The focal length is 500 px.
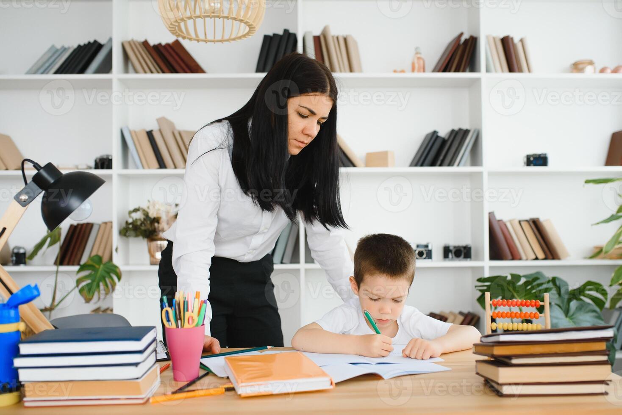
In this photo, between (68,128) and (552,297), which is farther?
(68,128)

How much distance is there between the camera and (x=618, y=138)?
3117 millimetres

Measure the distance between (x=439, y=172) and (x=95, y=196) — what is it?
2095 millimetres

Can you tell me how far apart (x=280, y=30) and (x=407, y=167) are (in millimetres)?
1183

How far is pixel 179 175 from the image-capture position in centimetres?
306

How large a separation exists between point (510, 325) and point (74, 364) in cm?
102

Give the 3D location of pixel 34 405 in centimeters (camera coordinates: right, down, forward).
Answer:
(-46, 33, 83)

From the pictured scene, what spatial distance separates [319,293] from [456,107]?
1466 millimetres

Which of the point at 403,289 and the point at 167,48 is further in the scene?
the point at 167,48

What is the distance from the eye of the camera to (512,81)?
3.15 meters

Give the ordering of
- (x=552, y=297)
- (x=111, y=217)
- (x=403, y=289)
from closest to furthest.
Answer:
(x=403, y=289)
(x=552, y=297)
(x=111, y=217)

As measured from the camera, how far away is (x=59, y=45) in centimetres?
317

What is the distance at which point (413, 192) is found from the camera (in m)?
3.19

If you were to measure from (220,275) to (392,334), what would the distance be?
22.7 inches

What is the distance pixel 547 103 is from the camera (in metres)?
3.22

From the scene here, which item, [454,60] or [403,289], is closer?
[403,289]

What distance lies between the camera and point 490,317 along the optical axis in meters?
1.19

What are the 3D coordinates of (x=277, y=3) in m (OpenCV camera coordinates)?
(-0.21, -1.27, 3.14)

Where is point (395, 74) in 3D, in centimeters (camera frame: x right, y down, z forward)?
(48, -76, 288)

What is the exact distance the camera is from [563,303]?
254 centimetres

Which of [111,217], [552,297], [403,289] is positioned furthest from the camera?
[111,217]

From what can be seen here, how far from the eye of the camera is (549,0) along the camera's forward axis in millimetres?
3236

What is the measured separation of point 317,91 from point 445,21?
2182 mm
